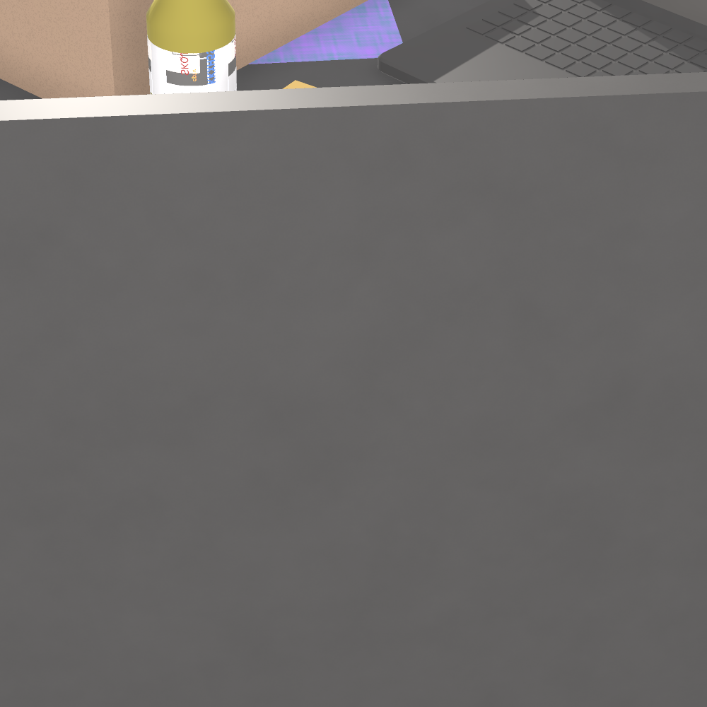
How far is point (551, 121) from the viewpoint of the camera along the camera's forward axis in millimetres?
916

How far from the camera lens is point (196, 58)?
1.193m

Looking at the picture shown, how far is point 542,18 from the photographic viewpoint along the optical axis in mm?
1392

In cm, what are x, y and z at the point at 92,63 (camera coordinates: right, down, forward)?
(-17.9, -19.9, 124.6)

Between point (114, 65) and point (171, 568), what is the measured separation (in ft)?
1.201

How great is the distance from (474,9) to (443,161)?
511 mm

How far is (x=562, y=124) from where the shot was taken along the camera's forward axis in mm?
918

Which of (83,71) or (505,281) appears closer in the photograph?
(505,281)

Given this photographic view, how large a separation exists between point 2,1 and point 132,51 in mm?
111

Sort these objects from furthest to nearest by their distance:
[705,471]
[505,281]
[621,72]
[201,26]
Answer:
[621,72]
[201,26]
[705,471]
[505,281]

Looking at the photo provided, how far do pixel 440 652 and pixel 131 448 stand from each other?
25.8cm

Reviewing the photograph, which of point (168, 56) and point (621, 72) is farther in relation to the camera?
point (621, 72)

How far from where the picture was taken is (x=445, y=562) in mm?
1094

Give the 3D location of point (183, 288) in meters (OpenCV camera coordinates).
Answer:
(-0.089, -0.034, 0.950)

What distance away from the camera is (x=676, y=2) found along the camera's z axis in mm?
1382

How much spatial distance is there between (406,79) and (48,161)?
482mm

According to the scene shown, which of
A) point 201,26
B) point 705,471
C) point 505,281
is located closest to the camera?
point 505,281

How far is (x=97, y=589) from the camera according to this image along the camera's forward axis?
1073mm

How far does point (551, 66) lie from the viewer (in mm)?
1332

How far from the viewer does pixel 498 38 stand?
1363 millimetres

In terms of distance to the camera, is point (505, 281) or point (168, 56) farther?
point (168, 56)

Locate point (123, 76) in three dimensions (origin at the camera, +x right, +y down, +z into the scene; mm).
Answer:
(-158, -190, 1246)

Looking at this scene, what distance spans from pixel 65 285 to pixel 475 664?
387 mm
